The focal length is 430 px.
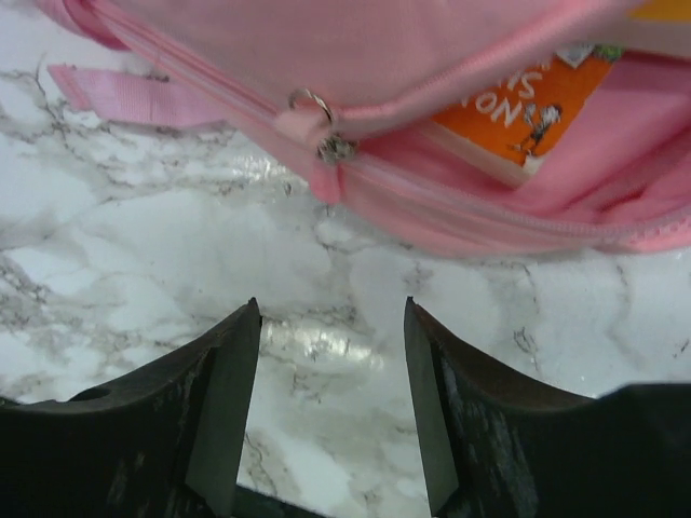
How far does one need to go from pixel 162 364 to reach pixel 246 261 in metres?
0.15

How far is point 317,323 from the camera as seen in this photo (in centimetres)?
23.3

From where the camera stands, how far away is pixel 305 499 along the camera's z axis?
0.24 metres

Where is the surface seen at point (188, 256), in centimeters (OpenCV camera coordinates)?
(-9.4, -0.3, 24.9)

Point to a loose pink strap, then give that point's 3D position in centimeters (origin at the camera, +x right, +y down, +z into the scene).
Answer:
[130,95], at (-13.0, -9.9, 25.0)

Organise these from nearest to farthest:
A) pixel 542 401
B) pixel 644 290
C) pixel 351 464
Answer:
pixel 542 401
pixel 644 290
pixel 351 464

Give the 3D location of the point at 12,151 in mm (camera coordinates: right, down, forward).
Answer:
(-220, -72, 274)

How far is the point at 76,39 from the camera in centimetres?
26.1

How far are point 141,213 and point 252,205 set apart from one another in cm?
7.2

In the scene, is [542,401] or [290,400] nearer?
[542,401]

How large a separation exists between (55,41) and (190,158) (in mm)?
123

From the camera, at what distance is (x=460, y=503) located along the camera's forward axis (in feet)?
0.26

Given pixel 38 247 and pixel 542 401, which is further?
pixel 38 247

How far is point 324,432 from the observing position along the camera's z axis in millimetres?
234

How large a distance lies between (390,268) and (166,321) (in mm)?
138

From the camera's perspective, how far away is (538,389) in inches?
2.99

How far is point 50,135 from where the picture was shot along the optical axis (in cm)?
26.7

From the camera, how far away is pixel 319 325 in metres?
0.23

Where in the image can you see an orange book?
(529, 103)
